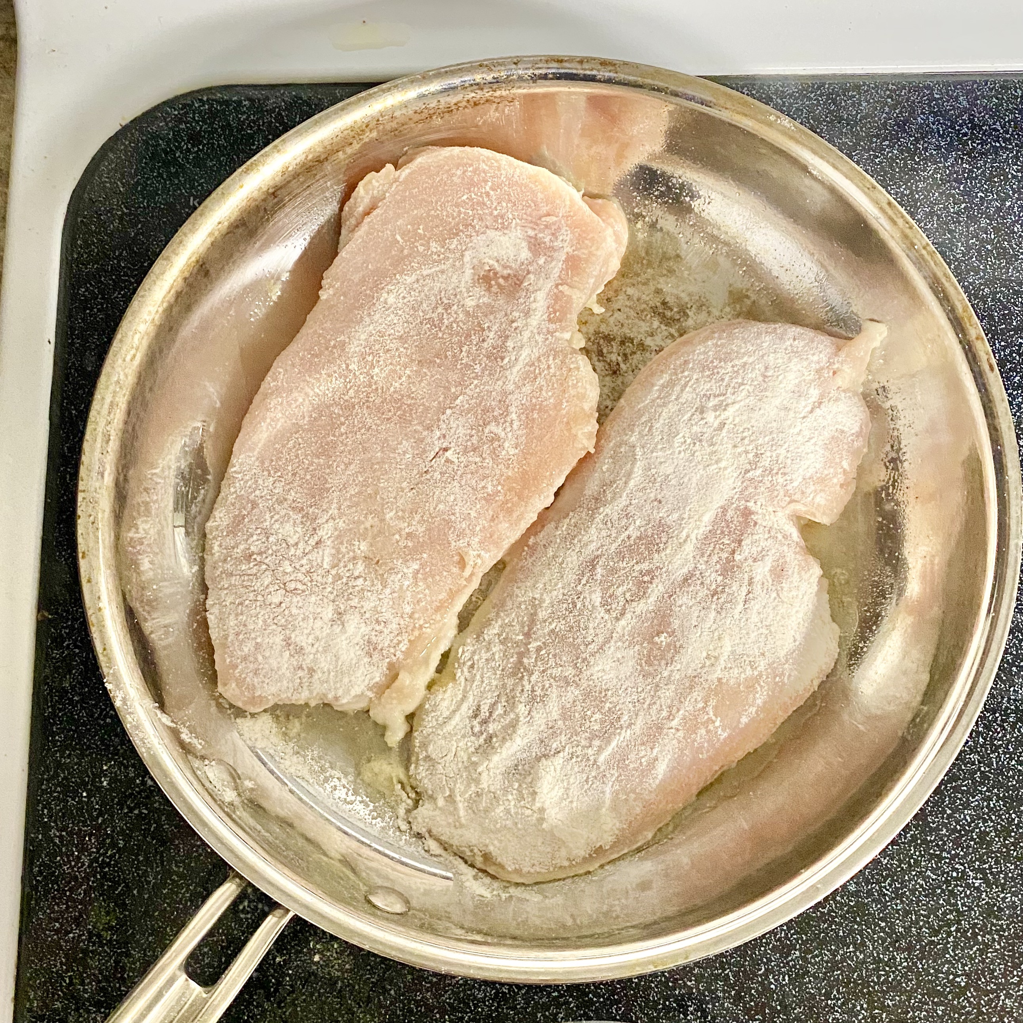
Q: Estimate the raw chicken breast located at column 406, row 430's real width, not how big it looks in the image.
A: 9.4 centimetres.
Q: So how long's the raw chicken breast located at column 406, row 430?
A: 18.5 centimetres.
